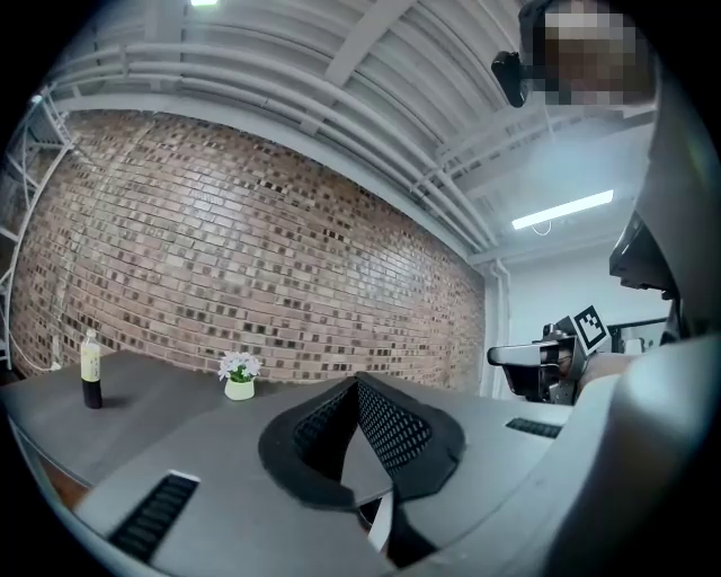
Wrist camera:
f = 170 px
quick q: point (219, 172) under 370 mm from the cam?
no
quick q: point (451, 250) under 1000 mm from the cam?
no
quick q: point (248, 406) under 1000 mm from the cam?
yes
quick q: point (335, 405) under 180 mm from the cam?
yes
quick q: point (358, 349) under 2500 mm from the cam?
yes
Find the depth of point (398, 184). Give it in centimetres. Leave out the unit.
173.7
